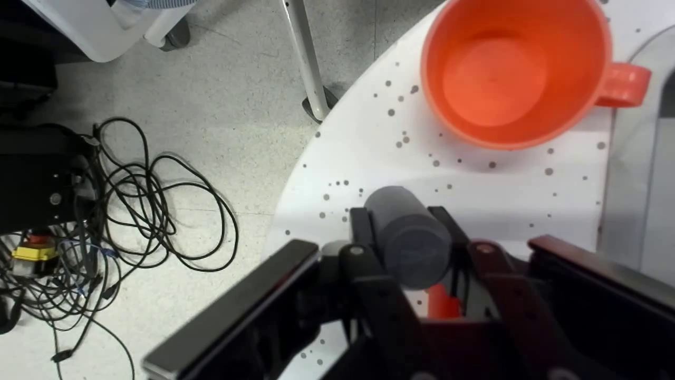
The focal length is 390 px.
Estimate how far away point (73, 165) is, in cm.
88.4
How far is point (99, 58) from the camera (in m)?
0.368
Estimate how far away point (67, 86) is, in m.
0.921
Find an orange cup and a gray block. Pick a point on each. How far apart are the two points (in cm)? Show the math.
Orange cup: at (501, 74), depth ≈ 16.4 cm
Gray block: at (416, 248), depth ≈ 13.2 cm
Difference in the image plane ≈ 8.1 cm
Depth difference = 16.4 − 13.2 = 3.2 cm
Total distance = √(difference in the image plane² + depth difference²) = √(8.1² + 3.2²) = 8.7 cm
